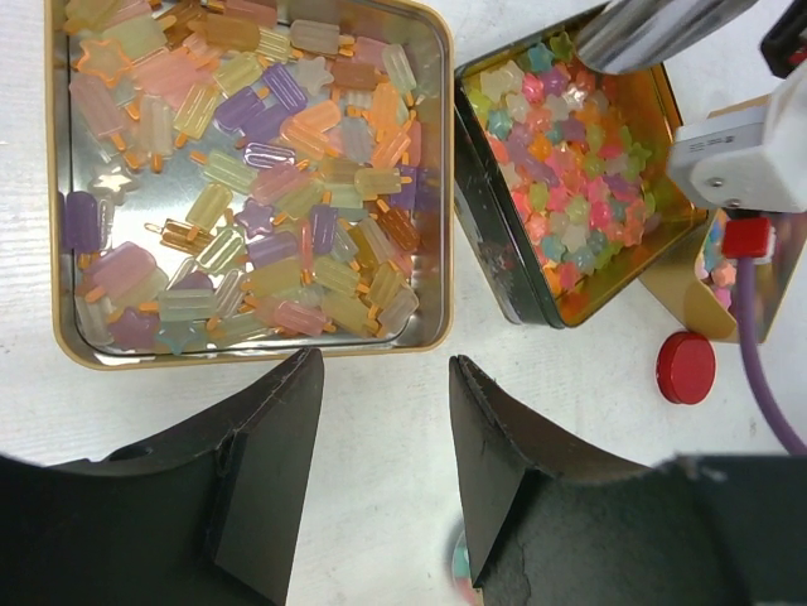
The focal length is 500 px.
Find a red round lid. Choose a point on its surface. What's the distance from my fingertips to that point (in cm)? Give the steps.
Where the fingertips would meet: at (384, 365), depth ≈ 14.9 cm
Red round lid: at (685, 366), depth ≈ 42.6 cm
Ahead = object depth - fingertip depth = 42.6 - 14.9 = 27.7 cm
Right of the fingertips ≈ 25.1 cm
Down from the fingertips ≈ 3.3 cm
Total distance = √(ahead² + right² + down²) = √(27.7² + 25.1² + 3.3²) = 37.5 cm
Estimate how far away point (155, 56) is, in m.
0.238
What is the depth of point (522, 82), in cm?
32.6
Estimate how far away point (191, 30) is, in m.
0.246
